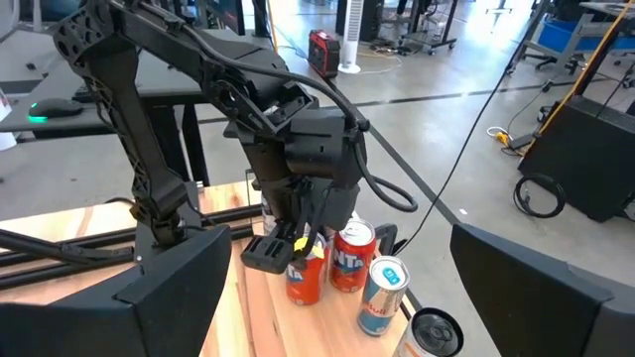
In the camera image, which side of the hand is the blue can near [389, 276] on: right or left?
right
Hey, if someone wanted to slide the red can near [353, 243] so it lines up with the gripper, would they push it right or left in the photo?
left
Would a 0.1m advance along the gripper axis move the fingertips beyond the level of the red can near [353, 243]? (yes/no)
no
